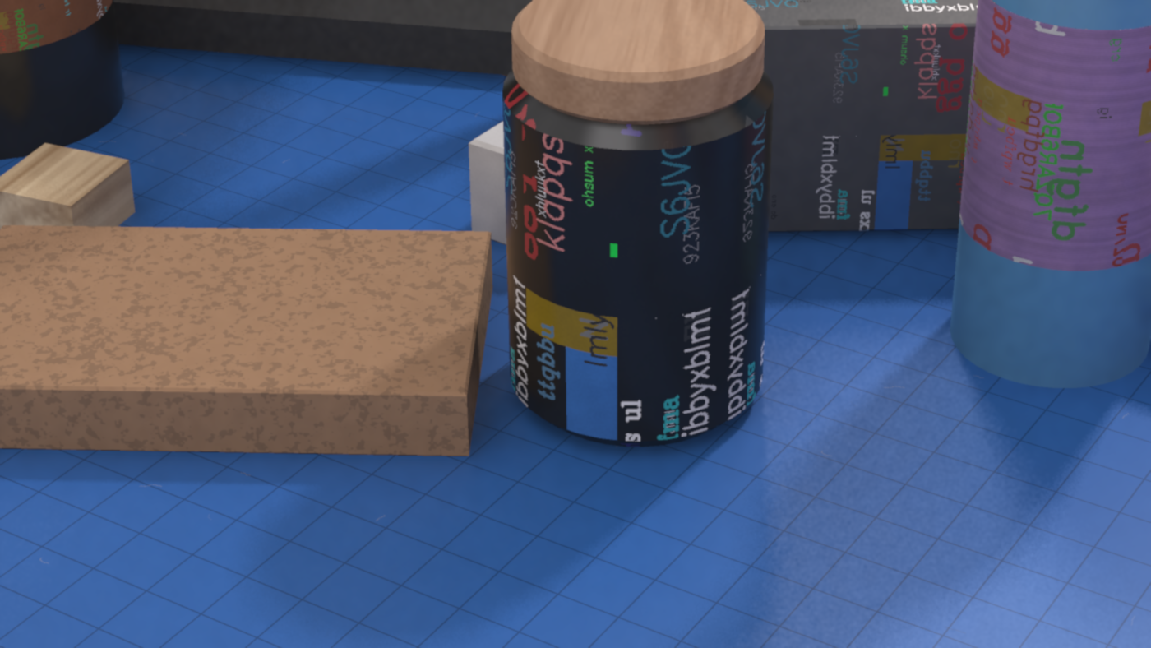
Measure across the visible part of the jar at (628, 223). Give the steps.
True span: about 7.3 cm
Edge pixels: (506, 223), (768, 223)
Span in the image = 768 - 506 = 262 px
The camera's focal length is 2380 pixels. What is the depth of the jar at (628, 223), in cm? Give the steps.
Depth = focal length * true span / span in the image = 2380 * 7.3 / 262 = 66.3 cm
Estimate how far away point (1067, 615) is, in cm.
61.0
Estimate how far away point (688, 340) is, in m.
0.655
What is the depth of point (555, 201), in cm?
63.8
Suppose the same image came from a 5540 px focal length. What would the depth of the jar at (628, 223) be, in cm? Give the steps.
Depth = focal length * true span / span in the image = 5540 * 7.3 / 262 = 154.4 cm
